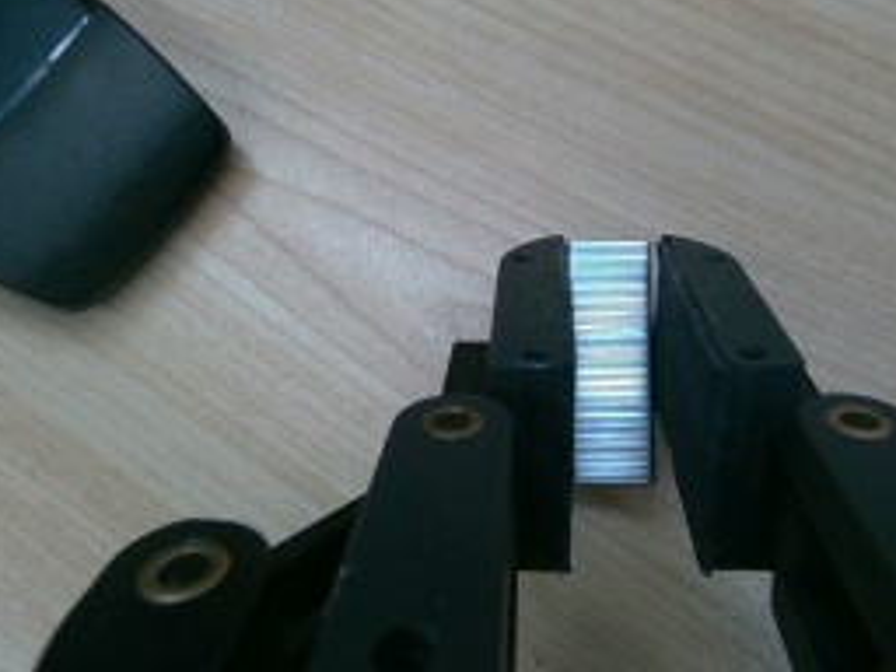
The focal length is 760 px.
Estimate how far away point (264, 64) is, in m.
0.140
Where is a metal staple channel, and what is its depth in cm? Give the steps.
Location: (607, 260)
Edges: (610, 243), (610, 481)
Span in the image = 481 - 243 = 238 px
True span ≈ 3.0 cm
Depth = focal length · true span / span in the image = 760 · 3.0 / 238 = 9.6 cm
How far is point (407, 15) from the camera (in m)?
0.143
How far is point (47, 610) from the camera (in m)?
0.106
